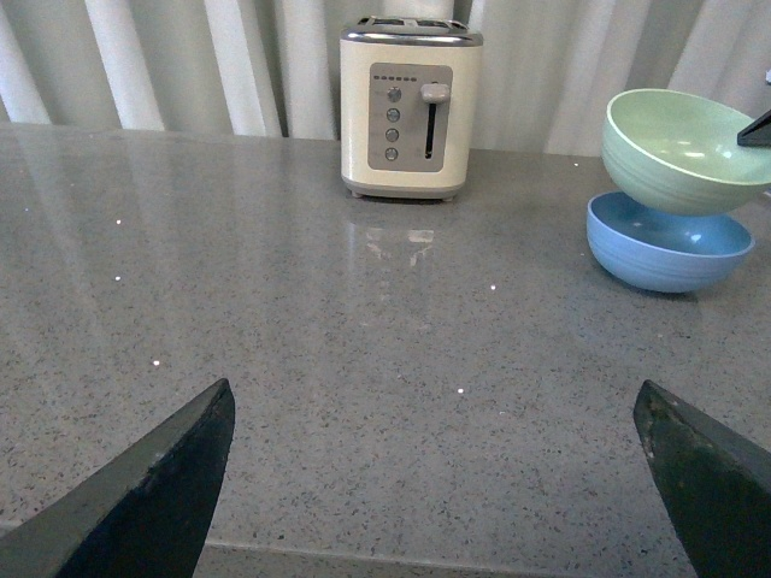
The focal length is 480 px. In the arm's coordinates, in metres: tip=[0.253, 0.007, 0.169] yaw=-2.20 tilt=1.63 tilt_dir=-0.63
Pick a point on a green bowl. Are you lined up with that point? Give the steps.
Green bowl: pixel (702, 181)
Going straight down, the gripper lands: below the image
Offset right in the image ≈ 0.218 m
Offset up in the image ≈ 0.255 m
Image right, in the arm's axes = (cos(yaw), sin(yaw)) = (cos(-2.20), sin(-2.20)) = (-0.589, -0.808)
Image up, in the arm's axes = (-sin(yaw), cos(yaw)) = (0.808, -0.589)
Move = offset right · image right + offset up · image up = 0.218 · (-0.589, -0.808) + 0.255 · (0.808, -0.589) = (0.078, -0.326) m
New position = tip + move = (0.253, 0.007) + (0.078, -0.326) = (0.331, -0.319) m
Length of the move = √(0.078² + (-0.326)²) = 0.335 m
Lined up (within 0.02 m)? 0.335 ≥ 0.02, so no
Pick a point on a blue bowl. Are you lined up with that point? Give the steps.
Blue bowl: pixel (654, 249)
Going straight down, the gripper lands: below the image
Offset right in the image ≈ 0.201 m
Offset up in the image ≈ 0.260 m
Image right, in the arm's axes = (cos(yaw), sin(yaw)) = (cos(-2.20), sin(-2.20)) = (-0.589, -0.808)
Image up, in the arm's axes = (-sin(yaw), cos(yaw)) = (0.808, -0.589)
Move = offset right · image right + offset up · image up = 0.201 · (-0.589, -0.808) + 0.260 · (0.808, -0.589) = (0.092, -0.316) m
New position = tip + move = (0.253, 0.007) + (0.092, -0.316) = (0.345, -0.309) m
Length of the move = √(0.092² + (-0.316)²) = 0.329 m
Lined up (within 0.02 m)? 0.329 ≥ 0.02, so no
